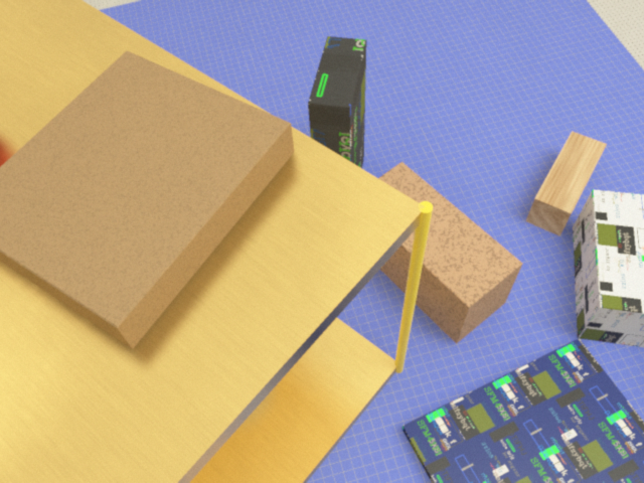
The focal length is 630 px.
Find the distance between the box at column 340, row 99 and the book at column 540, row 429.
Close to 13.6 inches.
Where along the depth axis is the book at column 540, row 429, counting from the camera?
22.8 inches or so.
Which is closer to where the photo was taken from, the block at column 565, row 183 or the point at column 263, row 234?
It's the point at column 263, row 234.
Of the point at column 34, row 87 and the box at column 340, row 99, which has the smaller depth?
The point at column 34, row 87, I think.
